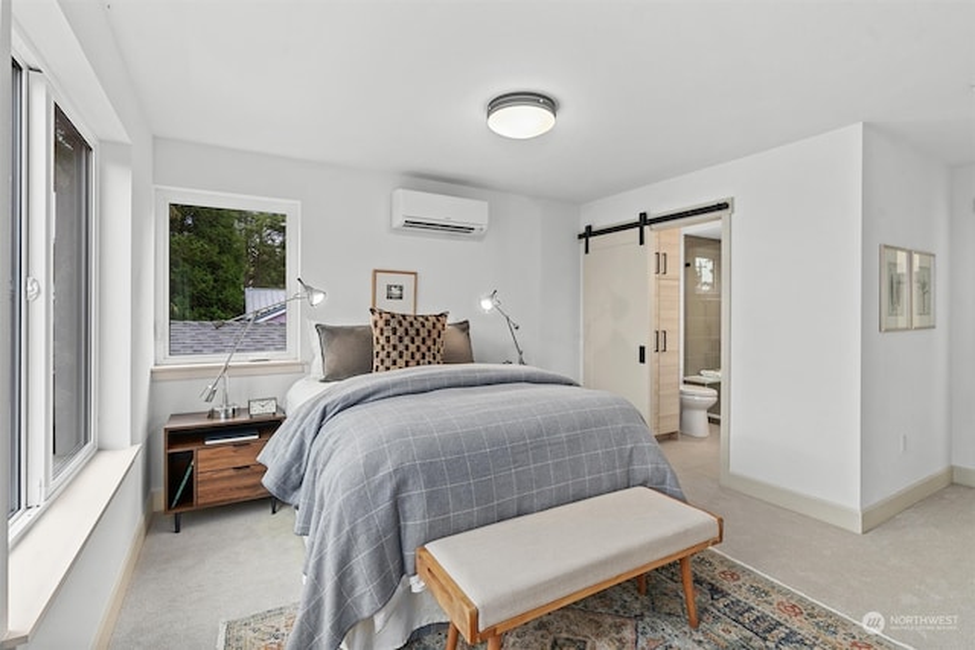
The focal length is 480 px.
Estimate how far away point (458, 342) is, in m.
3.414
